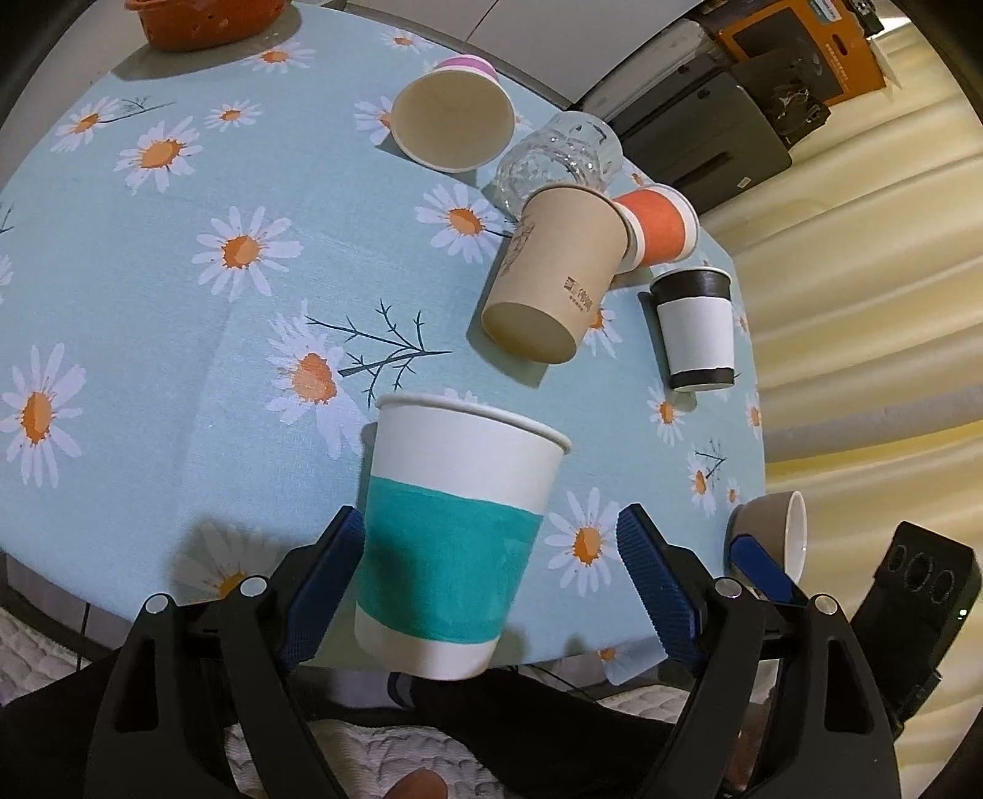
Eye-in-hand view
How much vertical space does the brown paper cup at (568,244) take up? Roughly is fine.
About 0.06 meters

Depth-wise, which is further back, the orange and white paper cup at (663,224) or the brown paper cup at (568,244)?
The orange and white paper cup

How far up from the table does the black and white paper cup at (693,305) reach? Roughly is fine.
About 0.07 meters

